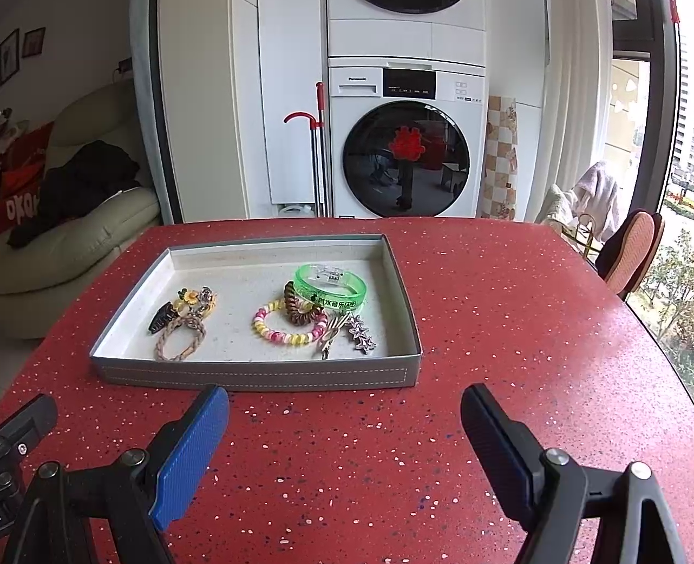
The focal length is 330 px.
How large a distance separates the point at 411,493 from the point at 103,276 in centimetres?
51.0

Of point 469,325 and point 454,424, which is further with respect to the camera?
point 469,325

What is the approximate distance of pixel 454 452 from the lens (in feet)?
0.67

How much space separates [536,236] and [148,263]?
631mm

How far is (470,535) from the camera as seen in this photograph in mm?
149

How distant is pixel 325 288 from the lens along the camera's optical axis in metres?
0.36

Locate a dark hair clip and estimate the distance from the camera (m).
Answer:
(161, 317), 0.309 m

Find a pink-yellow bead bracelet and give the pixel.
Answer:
(287, 328)

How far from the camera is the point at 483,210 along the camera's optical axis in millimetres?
1359

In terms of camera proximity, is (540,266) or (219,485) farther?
(540,266)

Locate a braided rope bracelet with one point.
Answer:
[179,340]

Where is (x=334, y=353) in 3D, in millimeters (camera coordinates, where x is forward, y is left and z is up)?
(285, 11, -62)

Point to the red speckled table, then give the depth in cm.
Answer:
(362,498), 17.7 cm

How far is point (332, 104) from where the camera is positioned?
1.11m

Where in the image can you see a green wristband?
(331, 283)

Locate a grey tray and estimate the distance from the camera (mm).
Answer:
[255, 375], 238 mm

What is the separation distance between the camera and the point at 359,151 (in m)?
1.21

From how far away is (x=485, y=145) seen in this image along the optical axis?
47.48 inches

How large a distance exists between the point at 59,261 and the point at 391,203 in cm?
124.5

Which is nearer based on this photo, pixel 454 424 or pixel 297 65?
pixel 454 424

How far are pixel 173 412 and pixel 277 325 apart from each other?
12.9cm

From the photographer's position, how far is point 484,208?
1.35 metres

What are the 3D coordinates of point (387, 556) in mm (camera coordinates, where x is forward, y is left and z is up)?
(143, -24, -158)
